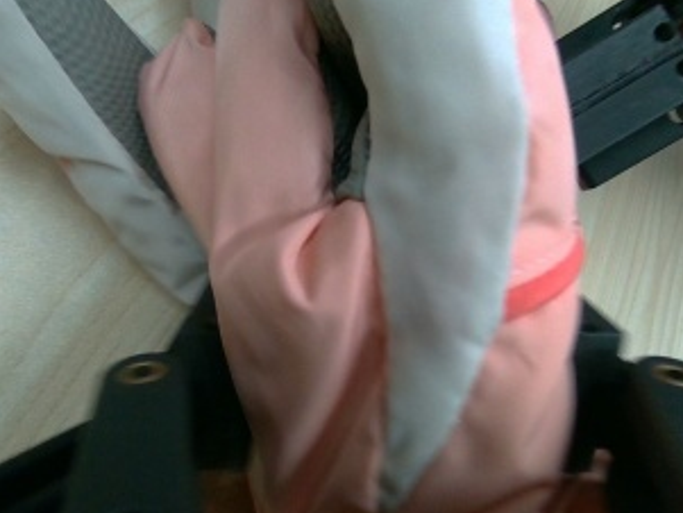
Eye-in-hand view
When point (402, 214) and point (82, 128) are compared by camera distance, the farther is point (82, 128).
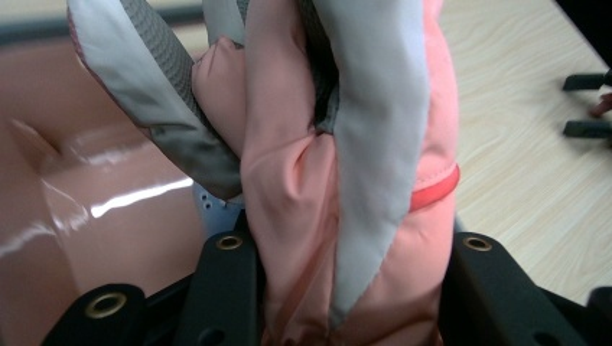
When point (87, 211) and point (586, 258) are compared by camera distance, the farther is point (586, 258).
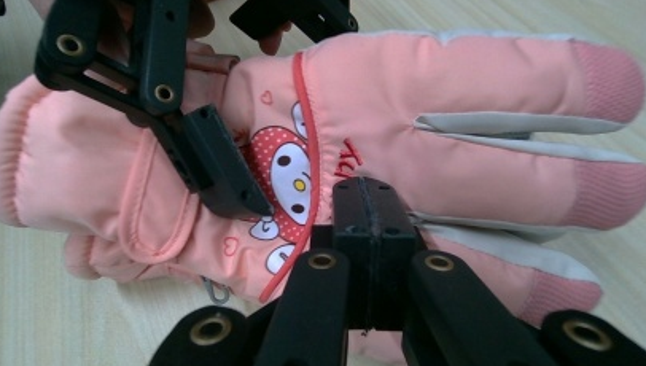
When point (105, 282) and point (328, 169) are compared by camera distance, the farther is point (105, 282).
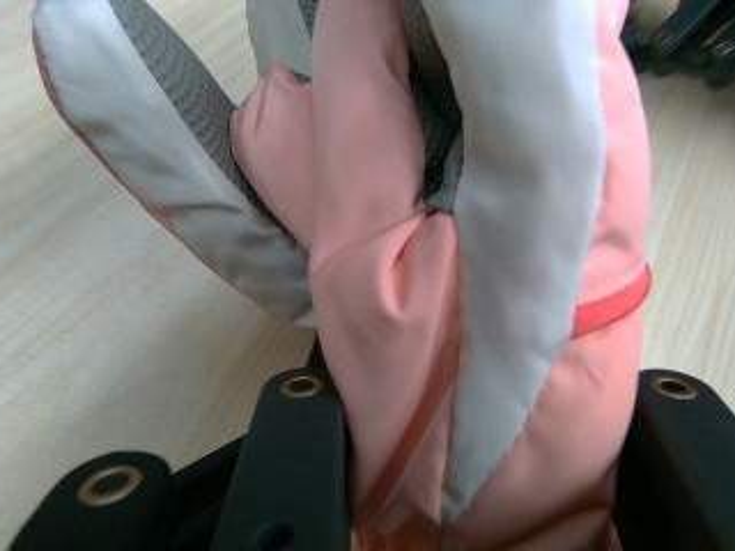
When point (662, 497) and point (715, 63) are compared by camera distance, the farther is point (715, 63).
